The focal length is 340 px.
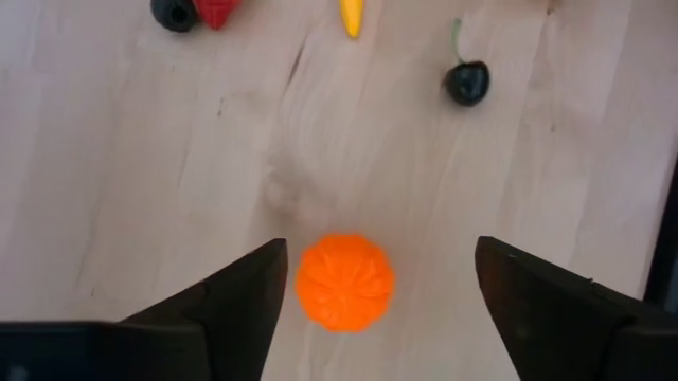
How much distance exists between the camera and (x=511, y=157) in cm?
20.6

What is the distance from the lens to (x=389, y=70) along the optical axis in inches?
8.09

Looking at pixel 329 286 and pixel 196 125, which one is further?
pixel 196 125

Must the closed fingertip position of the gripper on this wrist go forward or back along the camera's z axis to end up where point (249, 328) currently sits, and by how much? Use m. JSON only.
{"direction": "back", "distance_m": 0.034}

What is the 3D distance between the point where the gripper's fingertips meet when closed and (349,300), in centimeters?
7.1

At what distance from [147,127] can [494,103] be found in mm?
209

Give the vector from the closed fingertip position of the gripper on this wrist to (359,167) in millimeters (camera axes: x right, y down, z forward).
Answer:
(0, -35, 96)

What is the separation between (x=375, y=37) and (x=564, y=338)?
0.189 meters

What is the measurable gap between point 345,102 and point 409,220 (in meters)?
0.081

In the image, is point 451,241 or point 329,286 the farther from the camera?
point 451,241

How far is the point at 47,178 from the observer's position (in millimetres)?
205

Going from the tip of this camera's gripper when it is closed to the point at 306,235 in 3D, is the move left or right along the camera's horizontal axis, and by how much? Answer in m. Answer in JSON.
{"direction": "left", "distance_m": 0.031}

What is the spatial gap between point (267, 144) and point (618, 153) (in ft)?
0.697

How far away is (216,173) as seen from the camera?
206mm

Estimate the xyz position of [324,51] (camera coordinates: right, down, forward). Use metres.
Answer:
(-0.011, -0.086, 0.206)

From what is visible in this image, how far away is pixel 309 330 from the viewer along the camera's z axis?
20.6 cm

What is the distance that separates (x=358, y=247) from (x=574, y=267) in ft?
0.446

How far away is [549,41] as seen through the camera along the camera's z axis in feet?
0.675

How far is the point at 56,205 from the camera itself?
20.5cm

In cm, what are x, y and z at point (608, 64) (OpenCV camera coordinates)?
(16.2, -7.9, 20.6)

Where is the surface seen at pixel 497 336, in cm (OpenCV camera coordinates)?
(3.7, 3.4, 8.2)

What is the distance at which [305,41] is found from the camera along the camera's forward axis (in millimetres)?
206

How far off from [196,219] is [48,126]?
10.7cm

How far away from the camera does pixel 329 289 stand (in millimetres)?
173

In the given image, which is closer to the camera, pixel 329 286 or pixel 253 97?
pixel 329 286
